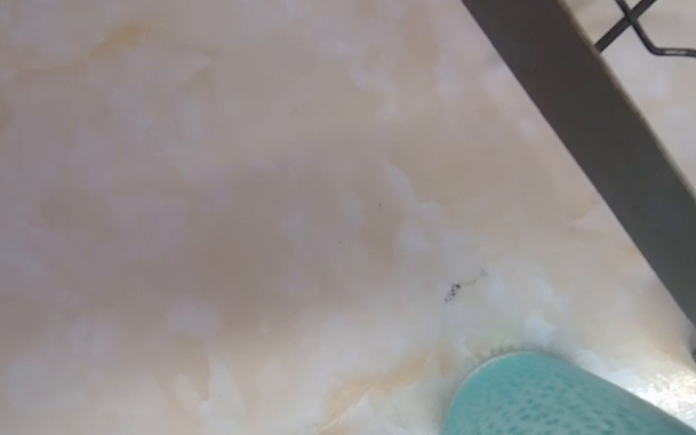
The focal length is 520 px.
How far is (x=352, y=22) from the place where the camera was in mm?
174

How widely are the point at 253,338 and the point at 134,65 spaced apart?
0.289 feet

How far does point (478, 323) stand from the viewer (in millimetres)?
172

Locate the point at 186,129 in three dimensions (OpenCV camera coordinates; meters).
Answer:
(-0.049, -0.025, 0.182)

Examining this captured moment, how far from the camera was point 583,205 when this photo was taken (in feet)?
0.55

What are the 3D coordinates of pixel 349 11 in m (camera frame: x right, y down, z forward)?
(0.003, -0.060, 0.174)

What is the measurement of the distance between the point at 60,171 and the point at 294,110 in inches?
2.98

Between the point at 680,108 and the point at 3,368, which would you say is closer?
the point at 680,108

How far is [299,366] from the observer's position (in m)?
0.18

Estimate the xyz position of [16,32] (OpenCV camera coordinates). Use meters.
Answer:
(-0.097, -0.051, 0.187)

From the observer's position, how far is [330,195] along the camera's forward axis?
17.7cm

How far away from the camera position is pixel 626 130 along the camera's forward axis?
0.329 feet

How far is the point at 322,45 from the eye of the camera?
0.576 feet

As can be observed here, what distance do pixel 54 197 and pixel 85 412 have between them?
67mm

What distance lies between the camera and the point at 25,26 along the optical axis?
187 millimetres

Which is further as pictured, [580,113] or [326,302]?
[326,302]

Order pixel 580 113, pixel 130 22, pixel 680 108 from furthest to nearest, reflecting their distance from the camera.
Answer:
pixel 130 22, pixel 680 108, pixel 580 113

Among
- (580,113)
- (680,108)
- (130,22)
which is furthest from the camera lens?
(130,22)

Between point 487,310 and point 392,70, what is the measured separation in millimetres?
80

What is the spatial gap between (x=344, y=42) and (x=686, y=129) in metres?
0.11

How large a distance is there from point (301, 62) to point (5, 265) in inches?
4.46

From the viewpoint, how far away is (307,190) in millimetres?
178
